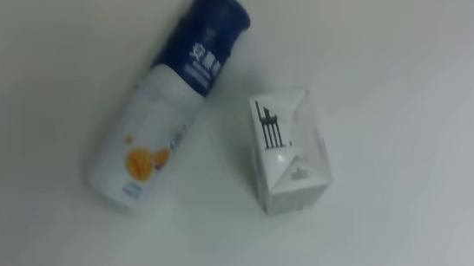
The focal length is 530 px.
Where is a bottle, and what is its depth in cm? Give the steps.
Pixel: (148, 131)
Edges: (143, 81), (196, 114)
Apparent span = sqrt((196 - 143)^2 + (114 - 81)^2) = 62 px
Actual span: about 4.6 cm
Depth = focal length * actual span / apparent span = 530 * 4.6 / 62 = 39.3 cm
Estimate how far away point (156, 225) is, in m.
0.43
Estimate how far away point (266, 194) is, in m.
0.36
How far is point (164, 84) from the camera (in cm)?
38.9
